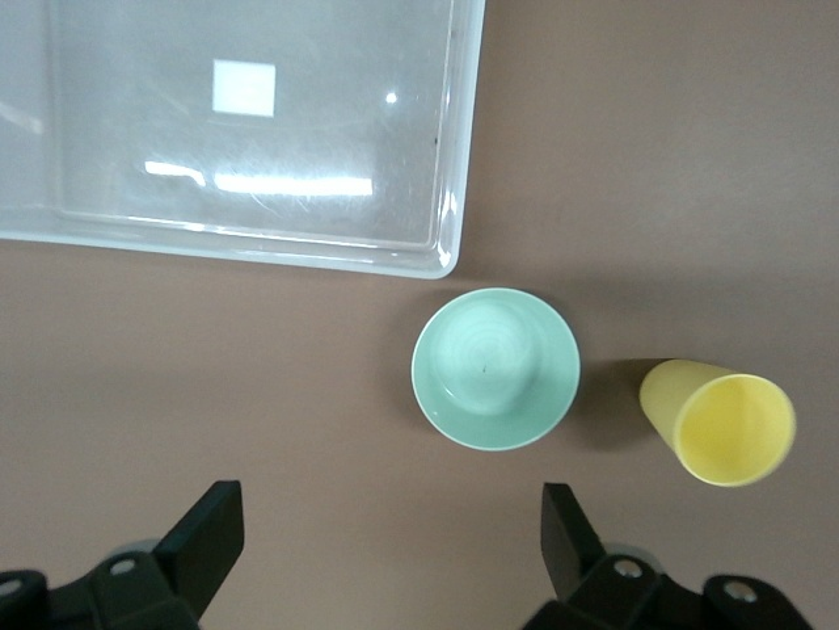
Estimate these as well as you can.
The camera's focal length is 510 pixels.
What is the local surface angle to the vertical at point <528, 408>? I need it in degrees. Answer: About 18 degrees
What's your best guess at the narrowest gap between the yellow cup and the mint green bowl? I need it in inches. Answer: About 2.3 inches
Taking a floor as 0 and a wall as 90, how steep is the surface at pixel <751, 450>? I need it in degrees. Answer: About 78 degrees
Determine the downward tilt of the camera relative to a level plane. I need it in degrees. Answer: About 81 degrees
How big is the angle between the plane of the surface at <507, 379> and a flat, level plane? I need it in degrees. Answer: About 1 degree
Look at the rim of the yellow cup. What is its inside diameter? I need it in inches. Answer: About 2.7 inches
